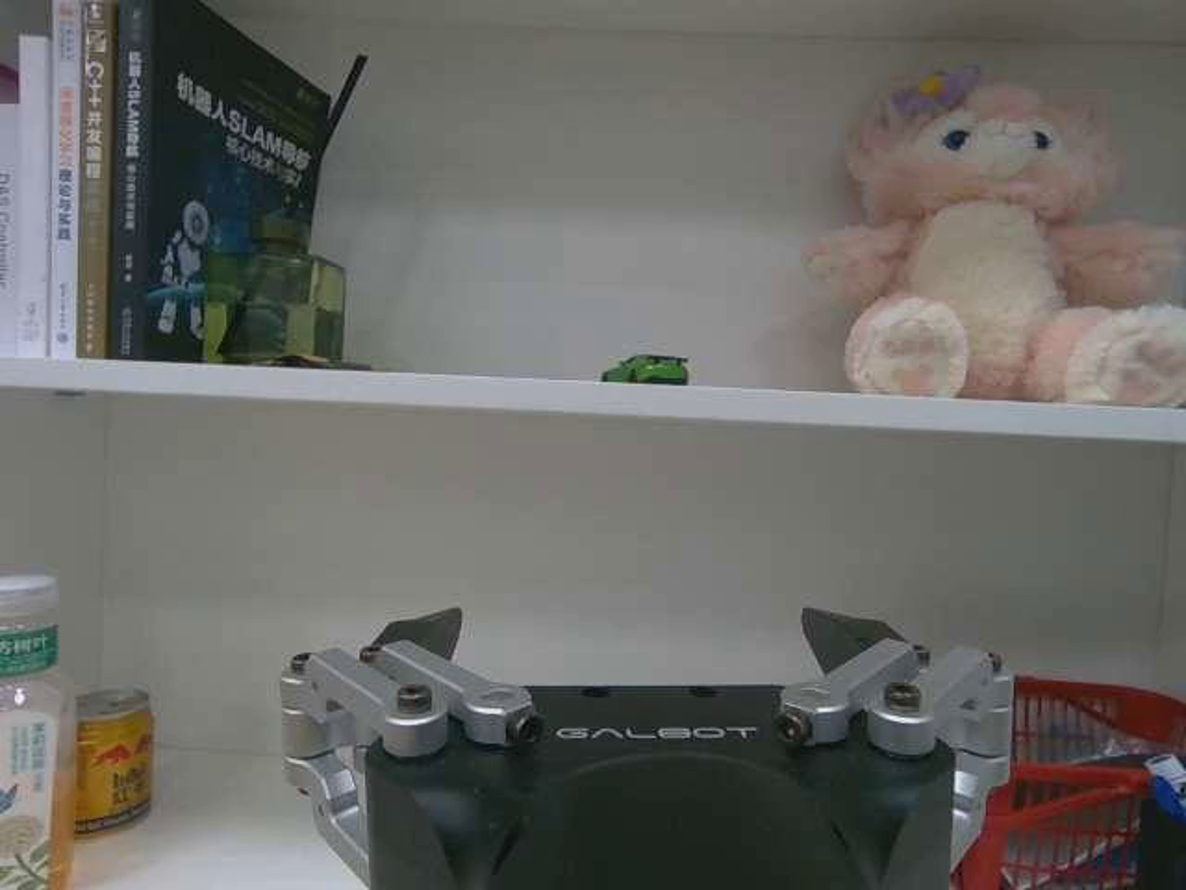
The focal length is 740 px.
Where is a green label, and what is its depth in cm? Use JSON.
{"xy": [30, 649], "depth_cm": 46.1}
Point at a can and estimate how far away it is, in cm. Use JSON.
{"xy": [117, 746], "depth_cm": 53.6}
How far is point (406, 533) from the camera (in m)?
0.662
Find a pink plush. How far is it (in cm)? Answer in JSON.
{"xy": [990, 297], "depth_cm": 49.0}
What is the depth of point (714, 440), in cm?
64.6
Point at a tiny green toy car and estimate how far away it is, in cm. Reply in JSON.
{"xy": [664, 371], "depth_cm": 46.5}
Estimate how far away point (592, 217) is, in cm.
64.0
